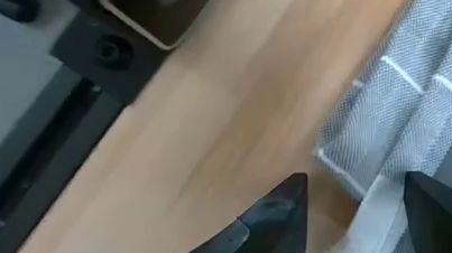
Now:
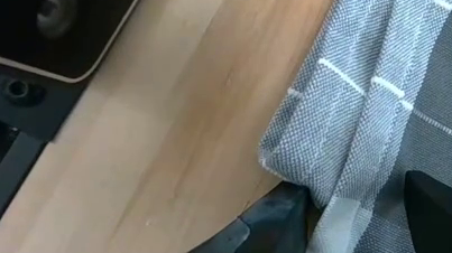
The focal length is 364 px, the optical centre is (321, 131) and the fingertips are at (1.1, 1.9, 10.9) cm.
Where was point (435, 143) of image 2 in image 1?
out of view
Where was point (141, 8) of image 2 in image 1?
out of view
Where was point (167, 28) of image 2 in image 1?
[246, 9]
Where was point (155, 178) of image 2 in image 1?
[221, 150]
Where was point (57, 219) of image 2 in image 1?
[125, 181]
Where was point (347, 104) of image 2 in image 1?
[401, 99]
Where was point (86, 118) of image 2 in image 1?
[165, 86]
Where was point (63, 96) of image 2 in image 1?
[144, 65]
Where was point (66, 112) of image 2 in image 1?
[146, 79]
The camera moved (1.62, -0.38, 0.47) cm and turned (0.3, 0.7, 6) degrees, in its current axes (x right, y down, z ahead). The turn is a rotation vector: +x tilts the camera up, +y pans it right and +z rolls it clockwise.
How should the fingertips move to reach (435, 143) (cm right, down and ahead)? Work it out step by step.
Same point in image 1: out of view, so can't triangulate
Estimated depth ≈ 11.1 cm
Right of the camera = (x - centre x) × depth / focal length = (435 - 321) × 11.1 / 364 = 3.5 cm
Down from the camera = (y - centre y) × depth / focal length = (143 - 131) × 11.1 / 364 = 0.4 cm
From the fingertips = (right, down, depth) - fingertips = (3.5, 0.4, 11.1) - (1.1, 1.9, 10.9) = (2.4, -1.5, 0.2) cm
Would the fingertips close on that exact spot? maybe
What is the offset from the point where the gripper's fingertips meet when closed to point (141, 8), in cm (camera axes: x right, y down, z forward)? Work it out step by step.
Same point in image 1: out of view, so can't triangulate
Estimated depth ≈ 9.7 cm
Right of the camera = (x - centre x) × depth / focal length = (141 - 321) × 9.7 / 364 = -4.8 cm
Down from the camera = (y - centre y) × depth / focal length = (8 - 131) × 9.7 / 364 = -3.3 cm
From the fingertips = (right, down, depth) - fingertips = (-4.8, -3.3, 9.7) - (1.1, 1.9, 10.9) = (-5.9, -5.2, -1.2) cm
Would the fingertips close on that exact spot? no
